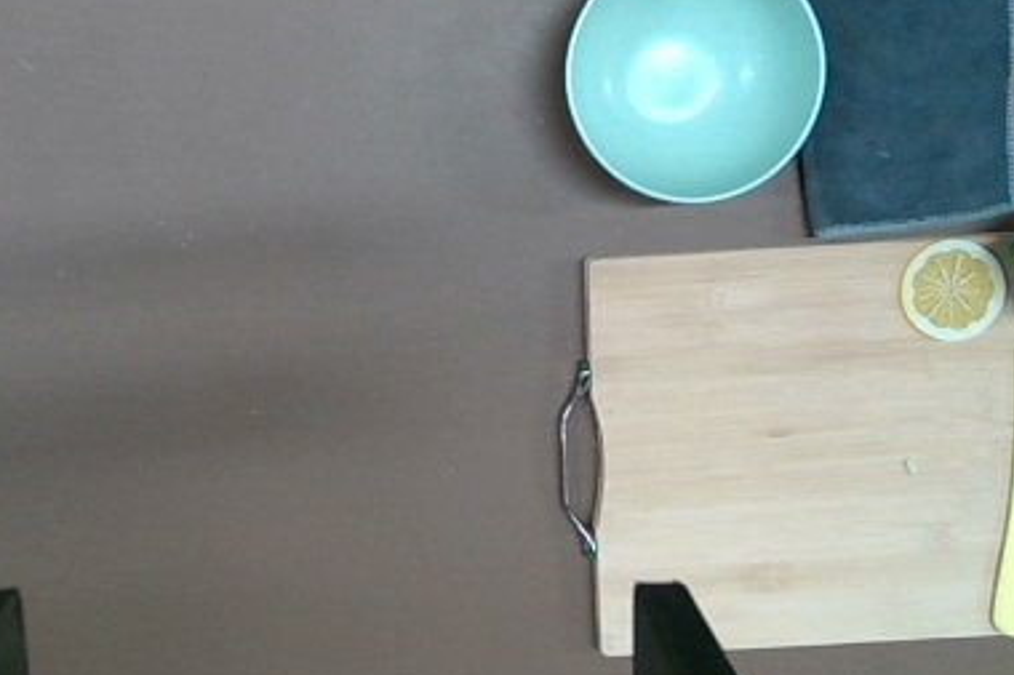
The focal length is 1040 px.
- Is the lemon slice narrow enough to fit between gripper fingers that open to 0.1 m?
Options: Yes | No
- Yes
- To bring the lemon slice over to the cutting board at (x=807, y=454), does the robot need to move it down or up in the image?
Options: down | up
- down
- Say right or left: which way should the lemon slice move to be centred horizontally in this photo?
Options: right | left
- left
